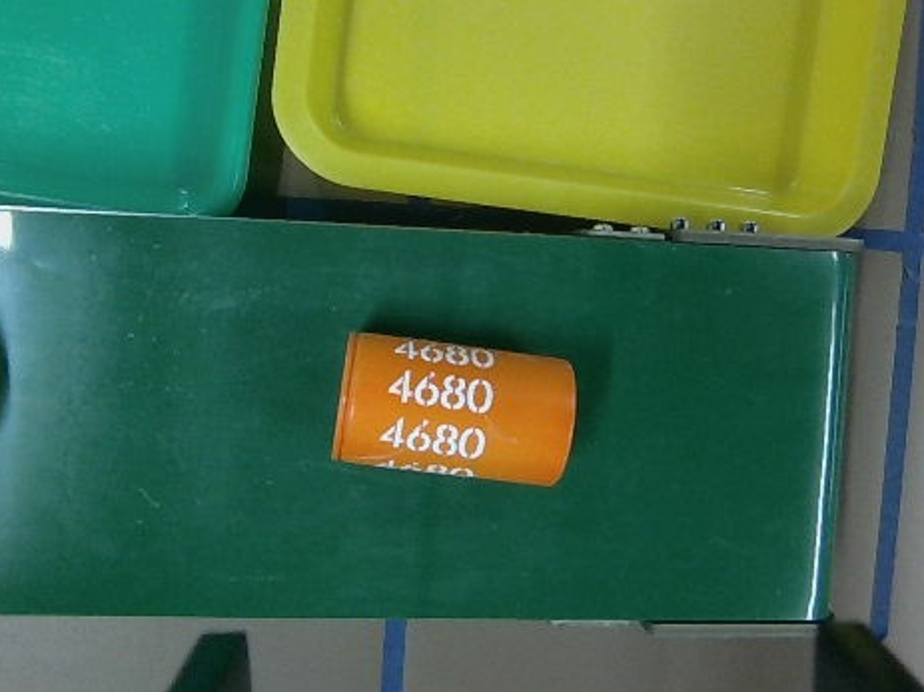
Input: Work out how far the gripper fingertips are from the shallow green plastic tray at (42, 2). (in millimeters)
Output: 347
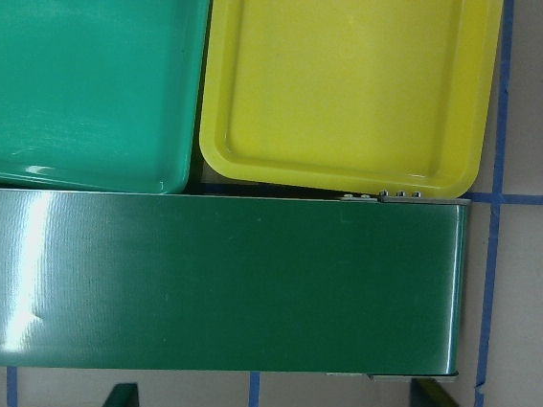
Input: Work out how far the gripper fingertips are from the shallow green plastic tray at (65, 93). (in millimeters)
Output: 370
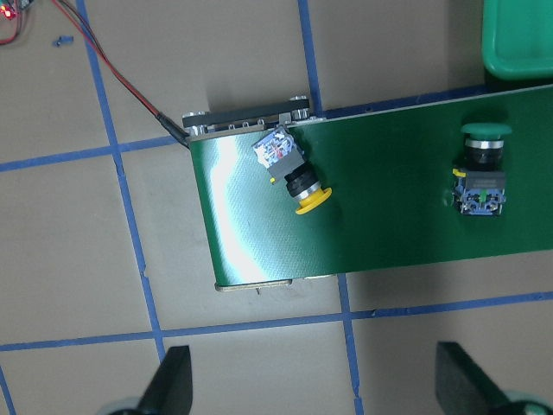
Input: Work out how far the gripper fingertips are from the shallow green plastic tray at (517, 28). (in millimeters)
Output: 403
